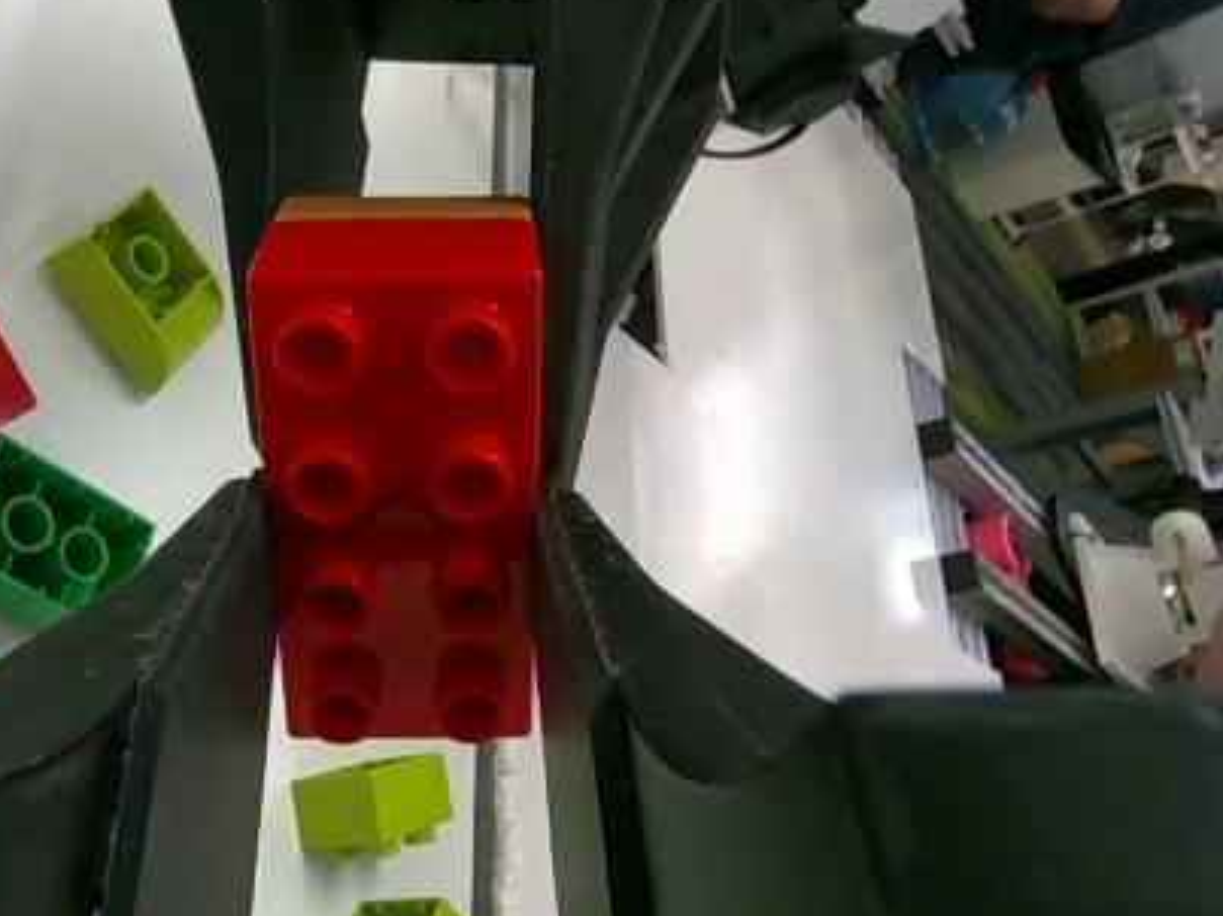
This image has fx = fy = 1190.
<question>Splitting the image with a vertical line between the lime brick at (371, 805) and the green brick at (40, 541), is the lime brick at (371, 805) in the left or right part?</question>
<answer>right</answer>
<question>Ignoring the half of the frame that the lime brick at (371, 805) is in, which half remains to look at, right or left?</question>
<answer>right</answer>
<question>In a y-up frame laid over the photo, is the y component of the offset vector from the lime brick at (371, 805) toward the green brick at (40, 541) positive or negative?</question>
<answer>positive</answer>
